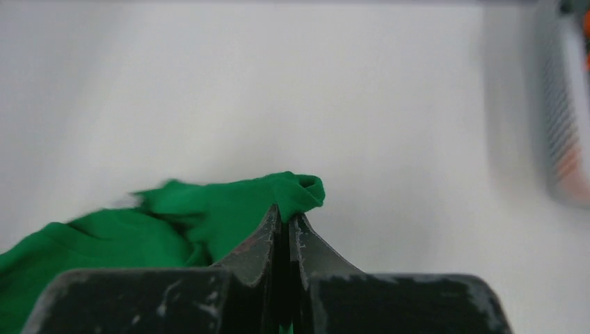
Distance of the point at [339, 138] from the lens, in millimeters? 375 mm
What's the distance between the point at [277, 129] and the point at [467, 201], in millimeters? 238 mm
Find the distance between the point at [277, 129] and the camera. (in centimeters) 38.9 cm
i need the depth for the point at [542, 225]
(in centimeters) 31.5 cm
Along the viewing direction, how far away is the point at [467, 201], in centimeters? 33.2 cm
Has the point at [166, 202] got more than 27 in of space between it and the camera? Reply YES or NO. NO
